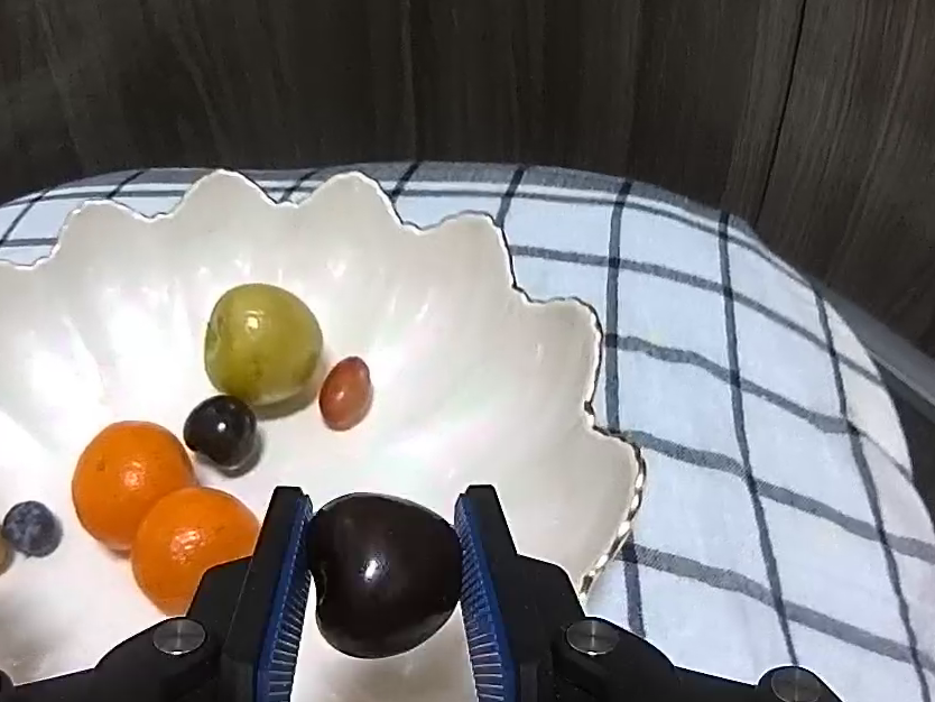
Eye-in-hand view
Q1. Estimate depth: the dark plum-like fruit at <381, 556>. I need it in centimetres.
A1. 10.3 cm

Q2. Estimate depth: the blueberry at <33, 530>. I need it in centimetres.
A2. 22.5 cm

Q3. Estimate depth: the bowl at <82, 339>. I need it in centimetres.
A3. 29.3 cm

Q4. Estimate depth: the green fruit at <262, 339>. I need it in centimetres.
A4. 25.4 cm

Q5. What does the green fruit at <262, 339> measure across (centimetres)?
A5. 4.5 cm

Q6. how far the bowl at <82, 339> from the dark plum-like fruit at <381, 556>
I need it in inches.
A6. 9.3 in

